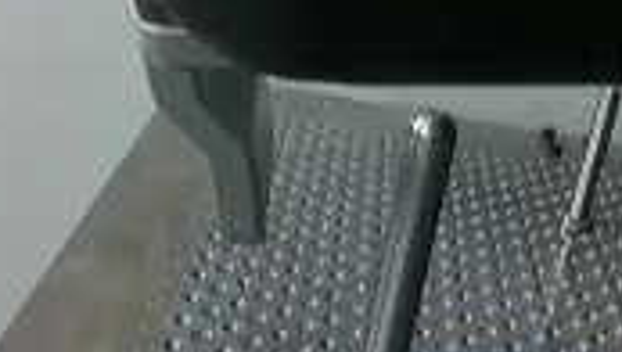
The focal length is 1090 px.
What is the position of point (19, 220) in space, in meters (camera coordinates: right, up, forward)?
(-0.347, -0.054, 1.332)

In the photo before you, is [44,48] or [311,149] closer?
[311,149]

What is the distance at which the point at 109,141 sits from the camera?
128.1cm

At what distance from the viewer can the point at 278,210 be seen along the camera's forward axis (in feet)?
1.83

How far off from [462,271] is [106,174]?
2.739 feet

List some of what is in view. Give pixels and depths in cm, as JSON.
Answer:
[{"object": "upright post", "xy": [386, 328], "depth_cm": 26.5}]

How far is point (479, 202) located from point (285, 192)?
0.11 metres

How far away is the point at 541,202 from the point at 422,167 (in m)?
0.39

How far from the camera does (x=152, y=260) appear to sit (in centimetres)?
49.2

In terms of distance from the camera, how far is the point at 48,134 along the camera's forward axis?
1.28m

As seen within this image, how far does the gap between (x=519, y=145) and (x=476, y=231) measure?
0.15 metres

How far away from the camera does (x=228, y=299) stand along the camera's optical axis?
1.541 feet

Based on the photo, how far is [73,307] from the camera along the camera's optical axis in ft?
1.47

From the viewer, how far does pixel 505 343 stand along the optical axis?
468 millimetres

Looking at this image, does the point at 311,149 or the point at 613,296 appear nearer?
the point at 613,296

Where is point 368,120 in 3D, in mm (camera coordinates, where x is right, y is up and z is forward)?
(37, 36, 707)

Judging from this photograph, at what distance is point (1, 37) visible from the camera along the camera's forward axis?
1.23 metres

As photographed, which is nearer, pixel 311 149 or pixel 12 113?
pixel 311 149
